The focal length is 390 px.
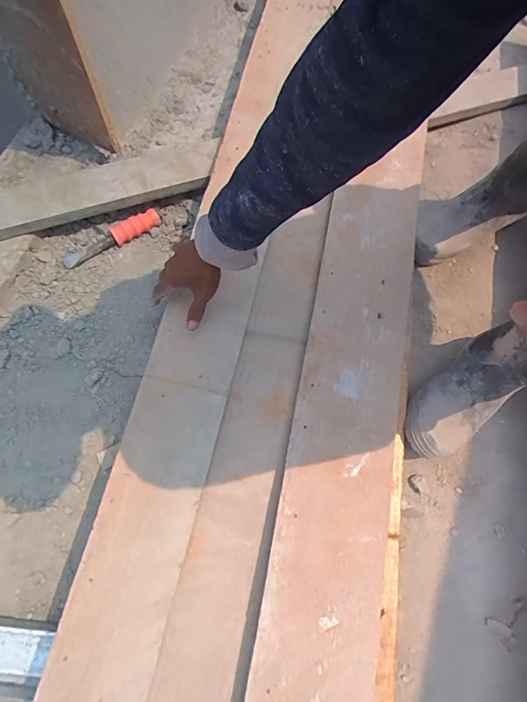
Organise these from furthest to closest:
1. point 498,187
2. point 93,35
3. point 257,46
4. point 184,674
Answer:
point 257,46, point 498,187, point 93,35, point 184,674

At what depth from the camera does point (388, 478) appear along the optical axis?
0.552m

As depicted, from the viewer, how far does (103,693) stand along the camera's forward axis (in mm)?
449

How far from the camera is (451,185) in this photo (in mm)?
832

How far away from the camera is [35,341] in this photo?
641mm

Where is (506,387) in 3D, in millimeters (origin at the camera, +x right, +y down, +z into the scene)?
(359, 54, 581)

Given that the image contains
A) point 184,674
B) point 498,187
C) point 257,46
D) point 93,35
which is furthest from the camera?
point 257,46

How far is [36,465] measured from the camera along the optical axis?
591 mm

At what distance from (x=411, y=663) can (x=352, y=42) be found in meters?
0.720

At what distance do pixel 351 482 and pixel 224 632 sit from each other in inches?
9.81

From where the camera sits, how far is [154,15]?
0.704 meters

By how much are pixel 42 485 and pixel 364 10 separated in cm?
66.3

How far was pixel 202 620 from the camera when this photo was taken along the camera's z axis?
1.646ft

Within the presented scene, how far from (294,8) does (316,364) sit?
0.728 metres

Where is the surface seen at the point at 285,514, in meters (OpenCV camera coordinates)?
(0.029, 0.216, 0.519)

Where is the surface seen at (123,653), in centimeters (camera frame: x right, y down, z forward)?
(-16.5, 35.7, 46.4)

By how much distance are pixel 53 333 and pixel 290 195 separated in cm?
48.1

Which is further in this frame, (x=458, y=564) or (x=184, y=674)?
(x=458, y=564)

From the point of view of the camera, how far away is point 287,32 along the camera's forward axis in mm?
764

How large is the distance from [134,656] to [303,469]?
297 mm

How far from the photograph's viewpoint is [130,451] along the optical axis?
1.721 ft

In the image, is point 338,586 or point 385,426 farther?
point 385,426

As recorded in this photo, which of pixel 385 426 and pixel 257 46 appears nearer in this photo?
pixel 385 426
